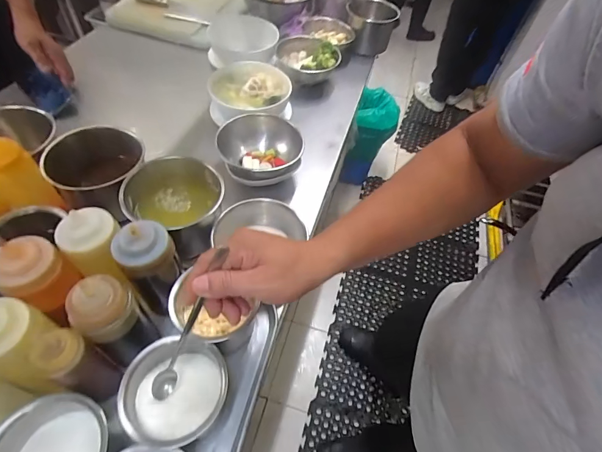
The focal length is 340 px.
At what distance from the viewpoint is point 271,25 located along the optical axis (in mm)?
1002

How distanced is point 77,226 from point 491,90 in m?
2.564

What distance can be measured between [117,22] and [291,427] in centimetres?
138.1

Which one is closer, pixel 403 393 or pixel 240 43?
pixel 240 43

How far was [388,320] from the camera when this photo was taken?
1393 millimetres

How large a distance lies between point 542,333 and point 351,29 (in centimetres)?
95.0

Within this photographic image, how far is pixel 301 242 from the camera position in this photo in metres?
0.373

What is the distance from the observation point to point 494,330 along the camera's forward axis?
0.299 m

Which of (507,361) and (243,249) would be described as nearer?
(507,361)

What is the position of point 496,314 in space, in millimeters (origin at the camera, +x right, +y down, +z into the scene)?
(173, 78, 303)

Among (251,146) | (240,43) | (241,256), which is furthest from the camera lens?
(240,43)

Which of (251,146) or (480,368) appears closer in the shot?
(480,368)

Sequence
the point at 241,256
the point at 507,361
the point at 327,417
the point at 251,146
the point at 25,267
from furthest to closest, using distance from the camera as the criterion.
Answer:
the point at 327,417
the point at 251,146
the point at 25,267
the point at 241,256
the point at 507,361

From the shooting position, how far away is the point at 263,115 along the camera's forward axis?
2.359 ft

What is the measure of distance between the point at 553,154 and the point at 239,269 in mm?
310

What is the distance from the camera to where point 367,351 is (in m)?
1.313

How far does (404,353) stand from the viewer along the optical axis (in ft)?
4.288

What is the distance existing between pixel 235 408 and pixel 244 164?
438mm

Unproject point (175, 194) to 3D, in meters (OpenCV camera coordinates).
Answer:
(-0.222, -0.056, 0.605)

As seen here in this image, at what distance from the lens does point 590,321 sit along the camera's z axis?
227mm

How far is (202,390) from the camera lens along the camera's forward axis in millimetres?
416

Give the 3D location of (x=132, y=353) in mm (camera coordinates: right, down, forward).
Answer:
(-234, 177, 474)

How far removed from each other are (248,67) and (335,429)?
3.735ft
